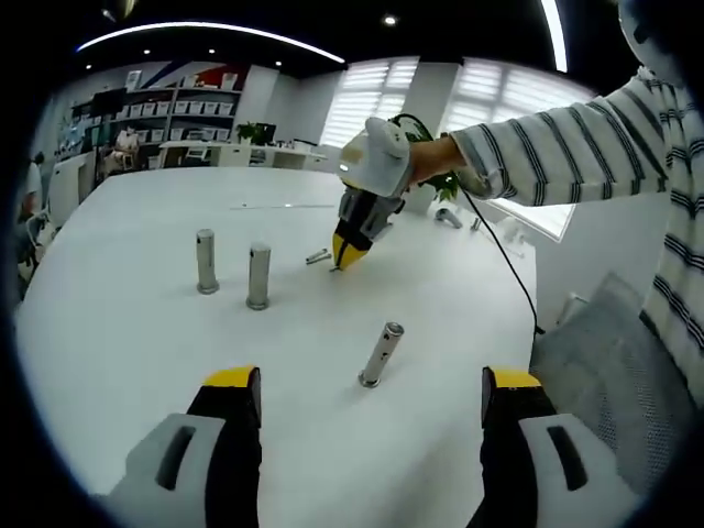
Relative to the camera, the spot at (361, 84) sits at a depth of 120 in.
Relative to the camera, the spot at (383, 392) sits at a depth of 7 in.
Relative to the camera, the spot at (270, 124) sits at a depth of 115 in.
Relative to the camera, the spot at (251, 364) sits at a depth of 6 in.
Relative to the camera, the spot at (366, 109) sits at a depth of 121 in.
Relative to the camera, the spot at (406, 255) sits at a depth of 18 in.
